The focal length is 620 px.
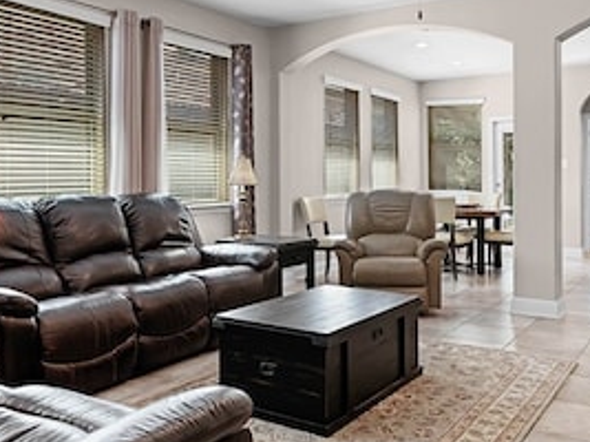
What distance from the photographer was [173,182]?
5680 millimetres

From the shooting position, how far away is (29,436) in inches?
66.0

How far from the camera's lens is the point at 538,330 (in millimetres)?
4552

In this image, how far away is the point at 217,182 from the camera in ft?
20.1

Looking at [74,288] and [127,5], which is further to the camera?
[127,5]

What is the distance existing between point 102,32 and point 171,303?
240cm

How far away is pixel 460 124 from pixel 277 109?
424 cm

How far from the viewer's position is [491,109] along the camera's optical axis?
365 inches

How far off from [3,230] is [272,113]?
3475mm

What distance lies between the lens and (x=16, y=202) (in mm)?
3897

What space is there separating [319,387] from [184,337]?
1.32 metres

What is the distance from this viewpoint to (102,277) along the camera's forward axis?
13.0 ft

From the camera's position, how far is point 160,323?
367cm

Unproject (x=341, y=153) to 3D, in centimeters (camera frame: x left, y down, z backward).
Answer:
(-63, -89, -808)

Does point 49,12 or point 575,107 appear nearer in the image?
point 49,12

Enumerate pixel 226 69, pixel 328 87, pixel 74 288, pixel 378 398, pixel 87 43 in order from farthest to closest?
pixel 328 87 → pixel 226 69 → pixel 87 43 → pixel 74 288 → pixel 378 398

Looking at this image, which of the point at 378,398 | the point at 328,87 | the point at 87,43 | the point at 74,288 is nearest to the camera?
the point at 378,398

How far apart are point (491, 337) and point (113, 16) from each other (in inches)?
147

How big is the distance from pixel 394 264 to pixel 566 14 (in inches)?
95.7

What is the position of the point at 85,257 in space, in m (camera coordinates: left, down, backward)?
(1.33, 0.23, -4.03)

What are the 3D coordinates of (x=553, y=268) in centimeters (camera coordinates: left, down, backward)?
(-214, 38, -503)

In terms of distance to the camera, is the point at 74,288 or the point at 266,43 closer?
the point at 74,288

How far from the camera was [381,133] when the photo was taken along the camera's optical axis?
356 inches
